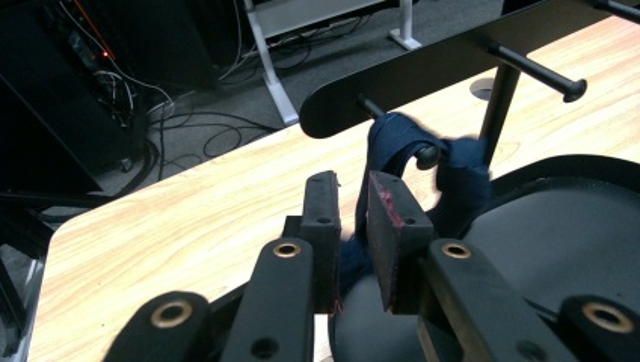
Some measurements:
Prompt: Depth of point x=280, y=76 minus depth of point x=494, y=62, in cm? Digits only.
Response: 155.5

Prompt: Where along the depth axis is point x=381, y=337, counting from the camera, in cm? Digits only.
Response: 24.3

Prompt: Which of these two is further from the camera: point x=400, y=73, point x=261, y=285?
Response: point x=400, y=73

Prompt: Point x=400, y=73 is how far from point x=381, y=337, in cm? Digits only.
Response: 19.7

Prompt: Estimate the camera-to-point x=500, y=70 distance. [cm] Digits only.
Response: 17.2

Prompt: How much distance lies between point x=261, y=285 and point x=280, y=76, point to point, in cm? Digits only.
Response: 174.8

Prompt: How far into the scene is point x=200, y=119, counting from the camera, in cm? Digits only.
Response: 157.0

